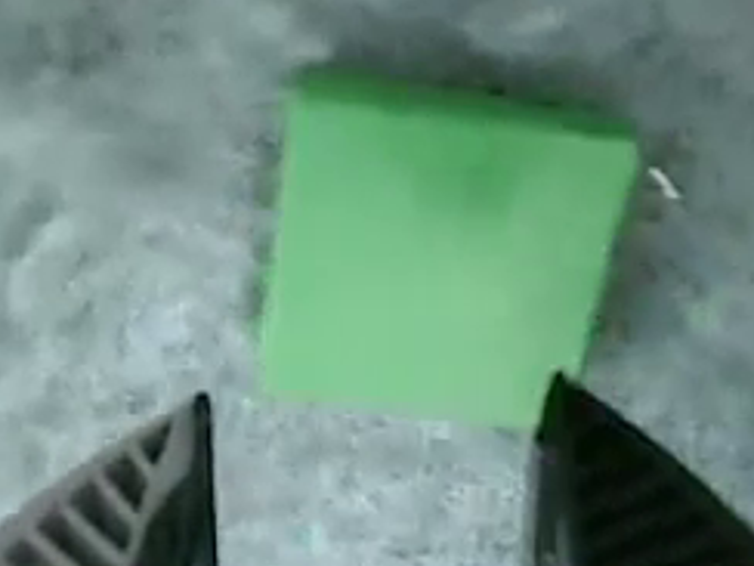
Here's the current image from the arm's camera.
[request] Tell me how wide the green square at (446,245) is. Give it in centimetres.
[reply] I'd estimate 3.5 cm.
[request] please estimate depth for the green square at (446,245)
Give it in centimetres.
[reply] Its depth is about 14.9 cm.
